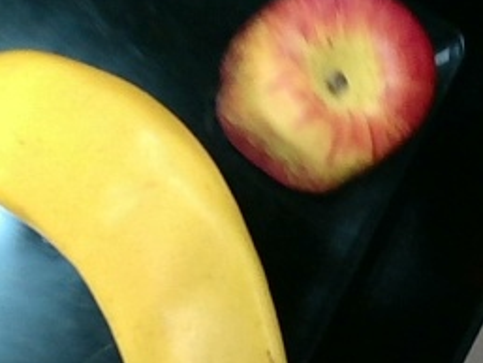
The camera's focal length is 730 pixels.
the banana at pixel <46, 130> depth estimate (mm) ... 141
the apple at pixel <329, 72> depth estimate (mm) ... 226
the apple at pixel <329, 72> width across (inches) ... 2.8
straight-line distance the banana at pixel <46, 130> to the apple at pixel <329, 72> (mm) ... 108
